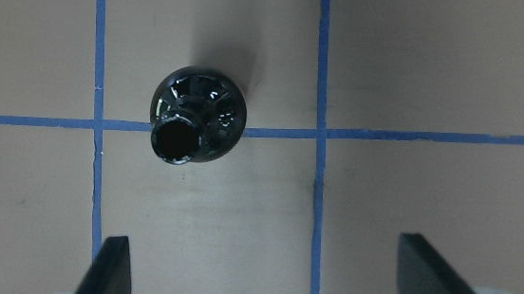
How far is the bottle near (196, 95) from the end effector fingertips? Measured from the fingertips, the bottle near (196, 95) is 16 cm away.
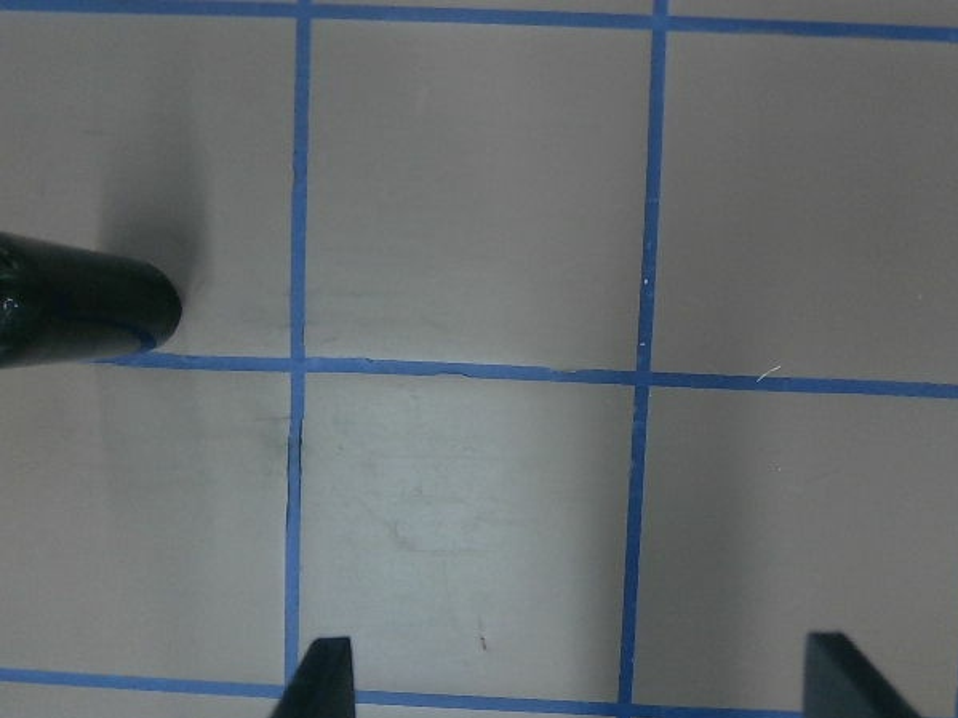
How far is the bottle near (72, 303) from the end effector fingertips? Measured from the fingertips, the bottle near (72, 303) is 36 cm away.
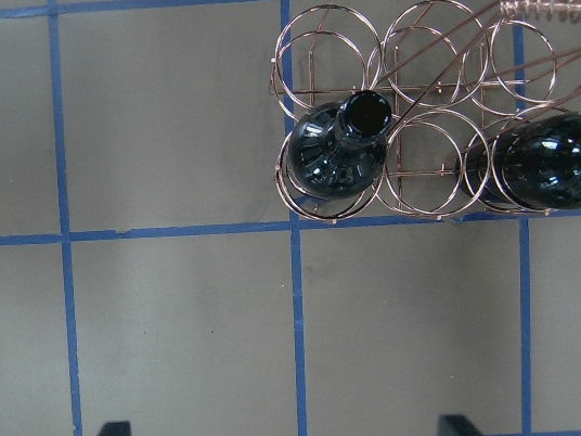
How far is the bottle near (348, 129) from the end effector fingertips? Measured from the fingertips, the bottle near (348, 129) is 17 cm away.
